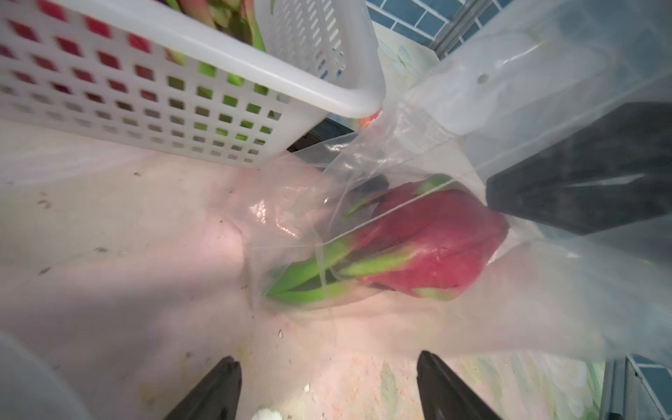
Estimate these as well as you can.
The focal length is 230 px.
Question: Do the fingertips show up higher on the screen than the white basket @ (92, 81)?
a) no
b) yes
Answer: a) no

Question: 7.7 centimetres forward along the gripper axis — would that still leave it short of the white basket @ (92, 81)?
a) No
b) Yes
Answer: a) No

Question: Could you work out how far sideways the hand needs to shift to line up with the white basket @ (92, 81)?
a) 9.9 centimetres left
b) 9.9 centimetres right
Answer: a) 9.9 centimetres left

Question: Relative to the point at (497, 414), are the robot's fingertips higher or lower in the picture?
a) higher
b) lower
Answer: a) higher

